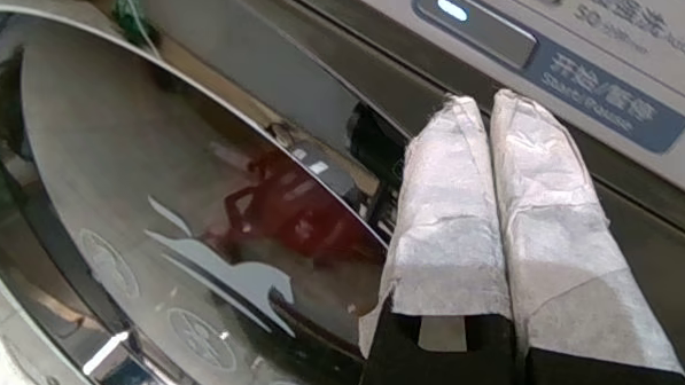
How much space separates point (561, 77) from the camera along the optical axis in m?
0.167

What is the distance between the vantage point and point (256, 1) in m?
0.215

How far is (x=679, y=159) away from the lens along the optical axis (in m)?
0.164

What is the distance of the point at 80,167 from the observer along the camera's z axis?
1.816 feet

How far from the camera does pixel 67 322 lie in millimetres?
622

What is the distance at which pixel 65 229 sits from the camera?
585 millimetres

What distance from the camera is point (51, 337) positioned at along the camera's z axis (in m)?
0.627

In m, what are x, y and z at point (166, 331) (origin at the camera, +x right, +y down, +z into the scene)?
(-0.130, 0.104, 0.589)

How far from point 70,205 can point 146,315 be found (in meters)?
0.101

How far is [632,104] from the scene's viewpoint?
16.0 cm

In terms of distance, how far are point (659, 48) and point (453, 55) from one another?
52 mm

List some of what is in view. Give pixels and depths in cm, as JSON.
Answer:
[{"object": "lit start button", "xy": [482, 18], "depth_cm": 16.8}]

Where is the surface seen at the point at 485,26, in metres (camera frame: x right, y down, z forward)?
(0.033, -0.038, 0.169)
